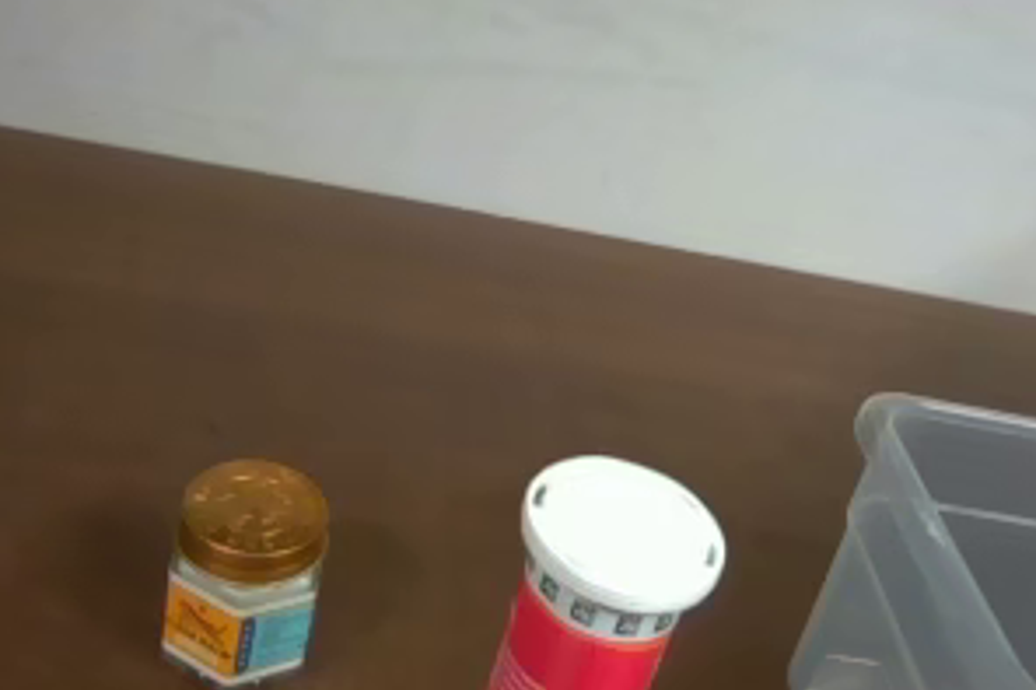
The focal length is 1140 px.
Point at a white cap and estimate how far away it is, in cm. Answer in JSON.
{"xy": [624, 537], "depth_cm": 18.0}
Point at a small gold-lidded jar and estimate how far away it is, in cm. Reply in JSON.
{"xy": [253, 506], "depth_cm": 30.0}
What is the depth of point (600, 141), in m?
0.62
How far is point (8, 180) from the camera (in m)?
0.55
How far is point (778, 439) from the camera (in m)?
0.50
